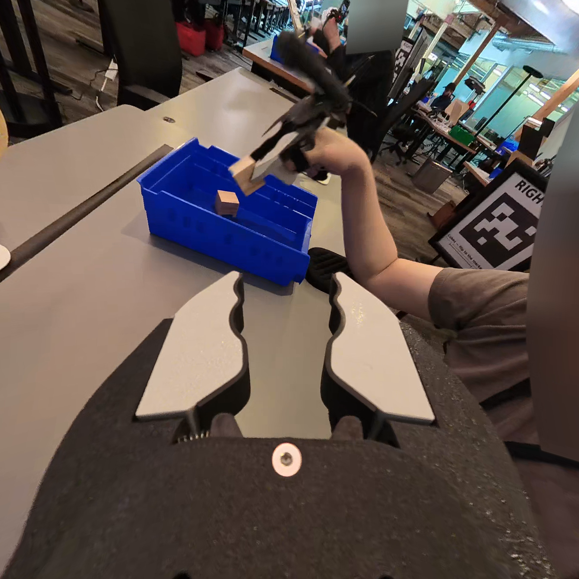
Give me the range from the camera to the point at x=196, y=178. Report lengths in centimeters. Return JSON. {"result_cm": 53.8}
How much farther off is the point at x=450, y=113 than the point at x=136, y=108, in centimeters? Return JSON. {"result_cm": 310.2}
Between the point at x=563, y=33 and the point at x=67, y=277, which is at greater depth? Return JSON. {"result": "point at x=563, y=33"}
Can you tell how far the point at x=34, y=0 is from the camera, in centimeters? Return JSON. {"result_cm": 256.9}
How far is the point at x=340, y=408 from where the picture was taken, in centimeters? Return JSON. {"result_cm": 7.2}
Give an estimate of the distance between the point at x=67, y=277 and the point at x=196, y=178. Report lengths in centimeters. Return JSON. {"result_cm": 32.4}
